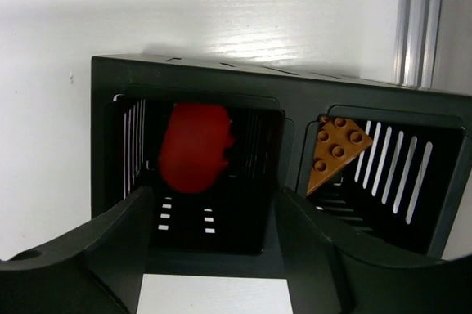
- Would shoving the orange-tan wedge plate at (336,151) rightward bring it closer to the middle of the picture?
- no
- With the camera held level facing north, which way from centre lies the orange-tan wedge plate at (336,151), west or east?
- east
